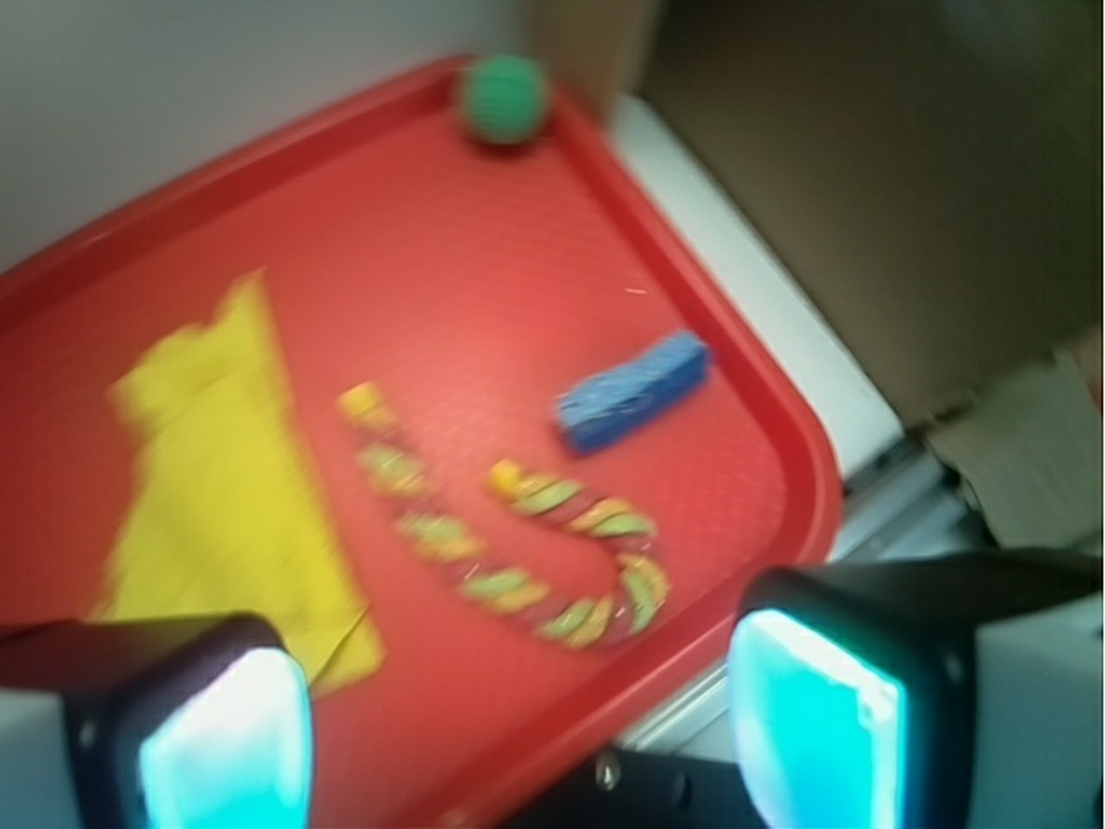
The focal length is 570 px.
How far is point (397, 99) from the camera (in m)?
0.29
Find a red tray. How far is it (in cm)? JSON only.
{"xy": [520, 227], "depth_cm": 28.6}
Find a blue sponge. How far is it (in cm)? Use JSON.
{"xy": [631, 391], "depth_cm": 24.4}
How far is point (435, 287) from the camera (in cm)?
27.5
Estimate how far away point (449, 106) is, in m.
0.30
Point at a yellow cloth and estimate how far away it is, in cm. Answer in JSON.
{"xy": [216, 484], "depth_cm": 23.5}
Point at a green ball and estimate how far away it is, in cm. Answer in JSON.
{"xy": [506, 97], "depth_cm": 27.7}
